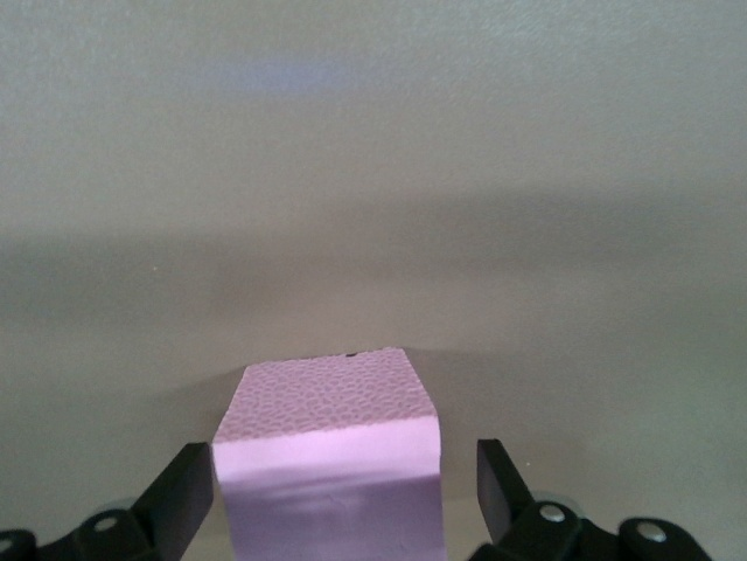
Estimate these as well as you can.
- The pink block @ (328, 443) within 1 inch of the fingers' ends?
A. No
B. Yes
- A.
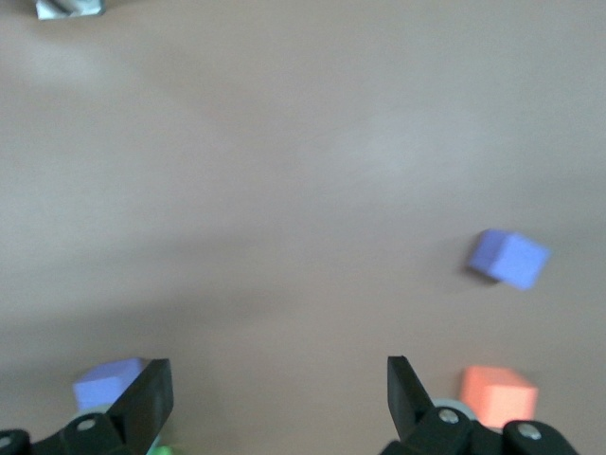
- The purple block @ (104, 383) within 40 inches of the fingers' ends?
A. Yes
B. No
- A.
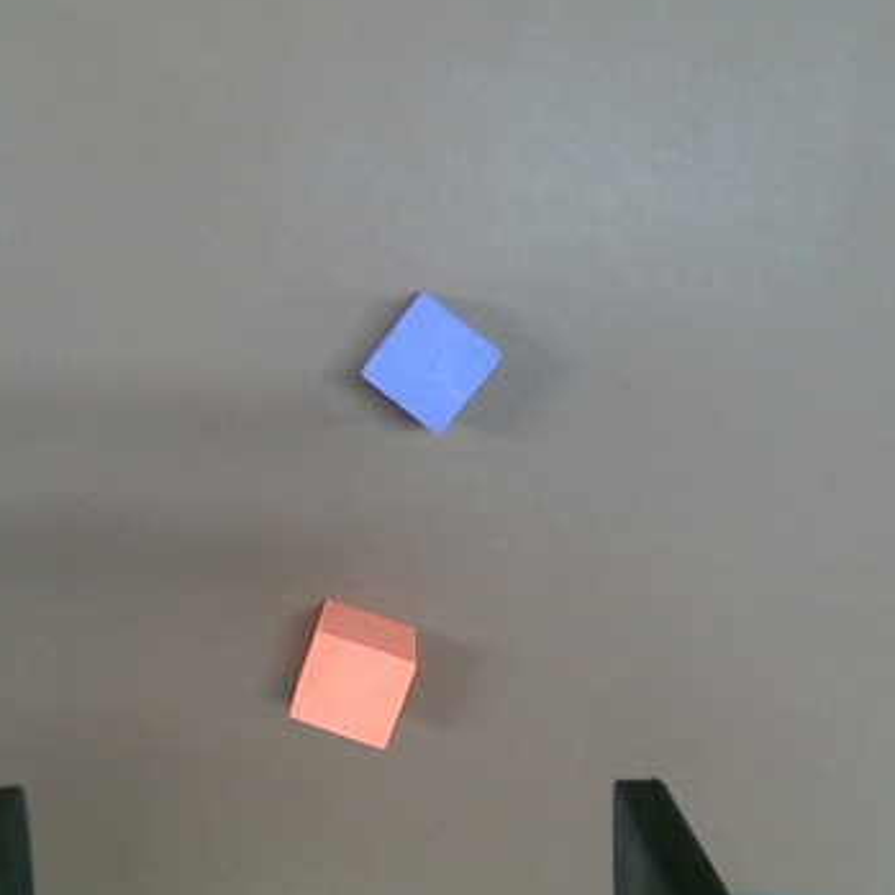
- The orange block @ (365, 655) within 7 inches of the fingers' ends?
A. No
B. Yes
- A.
